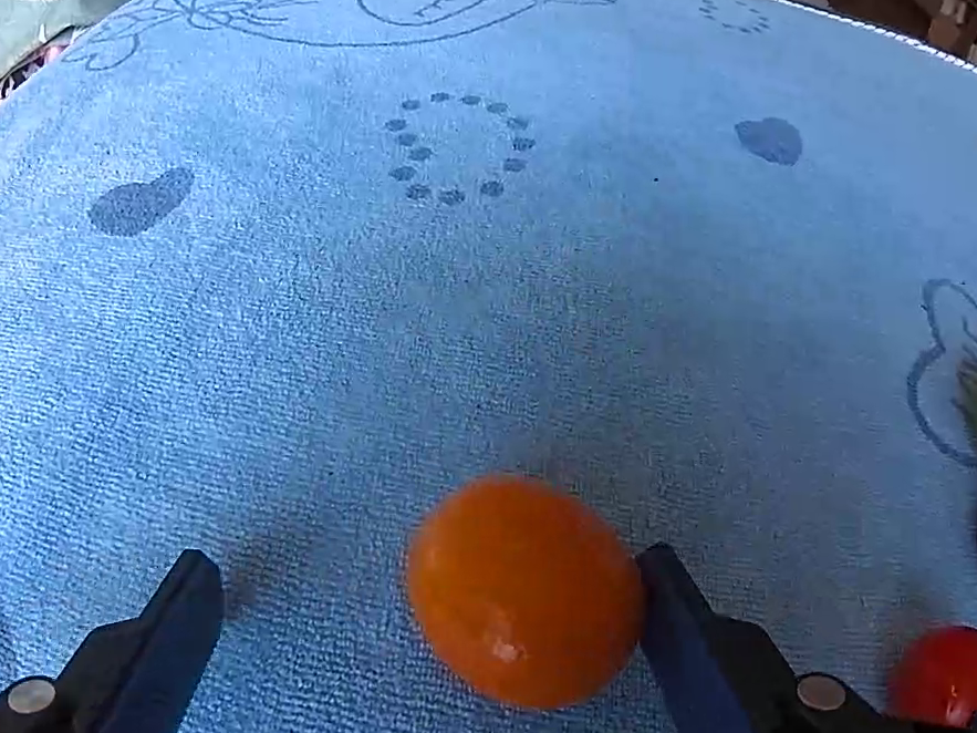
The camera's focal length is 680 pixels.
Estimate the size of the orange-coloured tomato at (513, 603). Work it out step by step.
Real span: about 3.5 cm
Opposite edges: (454, 672), (593, 512)
Span in pixels = sqrt((593 - 454)^2 + (672 - 512)^2) = 212 px
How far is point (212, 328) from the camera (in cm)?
16.7
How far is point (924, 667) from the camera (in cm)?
10.1
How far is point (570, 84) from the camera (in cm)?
24.9
